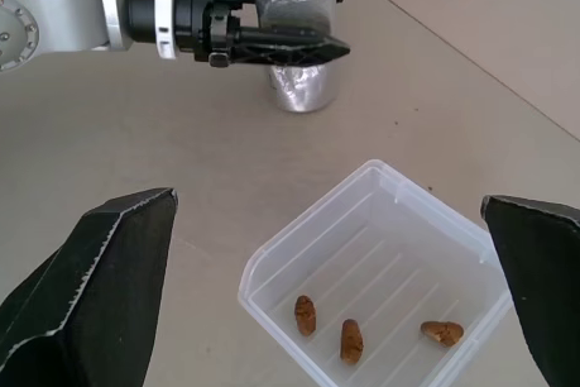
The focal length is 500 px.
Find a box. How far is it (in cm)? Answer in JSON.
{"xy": [382, 256], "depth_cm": 28.7}
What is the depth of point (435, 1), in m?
0.45
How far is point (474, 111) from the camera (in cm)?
36.2
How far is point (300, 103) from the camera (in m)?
0.35
